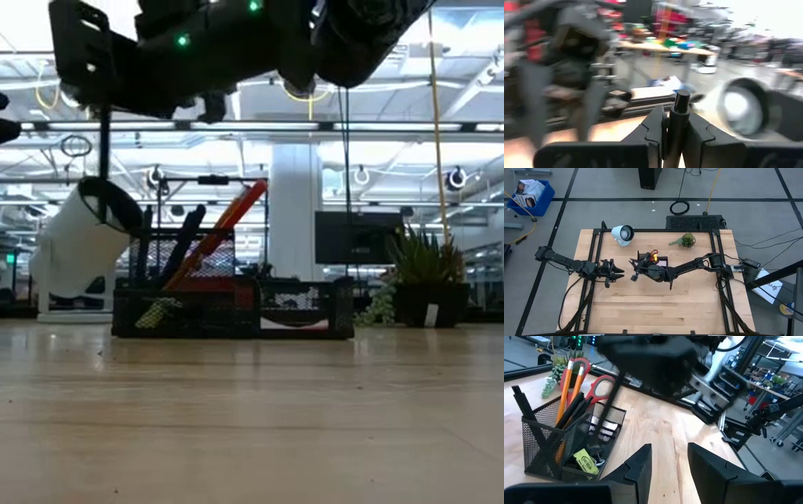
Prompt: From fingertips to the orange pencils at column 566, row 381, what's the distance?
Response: Looks like 207 millimetres.

